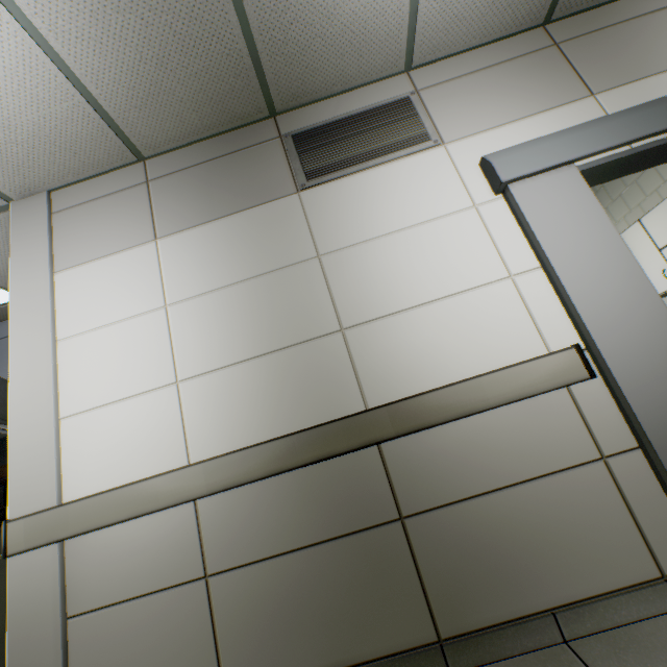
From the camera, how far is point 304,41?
6.59 feet

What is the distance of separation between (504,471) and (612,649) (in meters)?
0.69

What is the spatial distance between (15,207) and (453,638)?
3741 millimetres

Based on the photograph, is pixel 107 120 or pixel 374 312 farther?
pixel 107 120

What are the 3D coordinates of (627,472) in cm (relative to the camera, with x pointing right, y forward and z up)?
(138, 156, -65)

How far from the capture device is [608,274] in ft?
5.70

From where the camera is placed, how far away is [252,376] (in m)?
1.90

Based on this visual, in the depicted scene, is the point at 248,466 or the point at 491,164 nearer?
the point at 248,466

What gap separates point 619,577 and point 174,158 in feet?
11.4

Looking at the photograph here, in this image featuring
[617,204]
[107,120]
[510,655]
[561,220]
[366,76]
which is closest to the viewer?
[510,655]

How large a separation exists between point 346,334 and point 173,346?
1043mm

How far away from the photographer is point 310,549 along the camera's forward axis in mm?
1622

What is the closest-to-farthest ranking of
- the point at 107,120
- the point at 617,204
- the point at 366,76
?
the point at 107,120 → the point at 366,76 → the point at 617,204

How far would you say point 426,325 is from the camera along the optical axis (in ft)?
6.11

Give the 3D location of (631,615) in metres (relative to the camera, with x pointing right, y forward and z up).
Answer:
(1.25, 1.40, -1.18)

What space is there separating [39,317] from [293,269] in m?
1.66

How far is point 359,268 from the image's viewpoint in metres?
2.01

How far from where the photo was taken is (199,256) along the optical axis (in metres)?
2.16

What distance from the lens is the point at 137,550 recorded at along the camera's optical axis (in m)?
1.71

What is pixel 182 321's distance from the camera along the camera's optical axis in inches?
80.4

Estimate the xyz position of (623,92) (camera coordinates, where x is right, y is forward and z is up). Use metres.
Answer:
(1.85, 2.13, 1.54)

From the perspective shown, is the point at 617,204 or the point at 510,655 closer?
the point at 510,655

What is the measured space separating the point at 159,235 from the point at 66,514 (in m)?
1.70
